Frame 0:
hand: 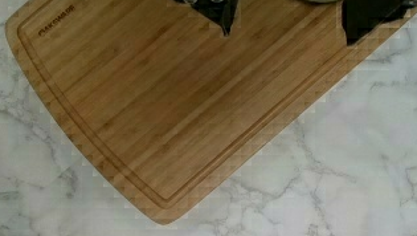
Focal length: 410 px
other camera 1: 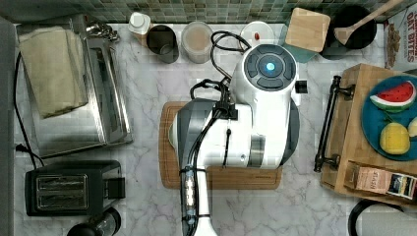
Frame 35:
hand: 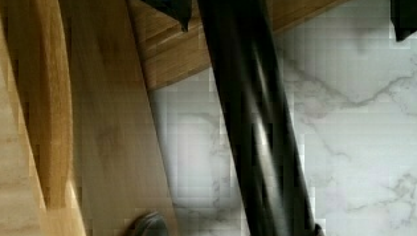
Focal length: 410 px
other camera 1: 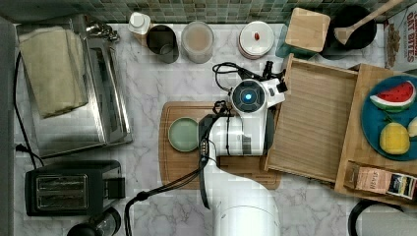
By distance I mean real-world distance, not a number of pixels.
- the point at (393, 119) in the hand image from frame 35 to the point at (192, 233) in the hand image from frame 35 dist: 123mm
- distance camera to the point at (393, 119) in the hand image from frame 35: 211mm
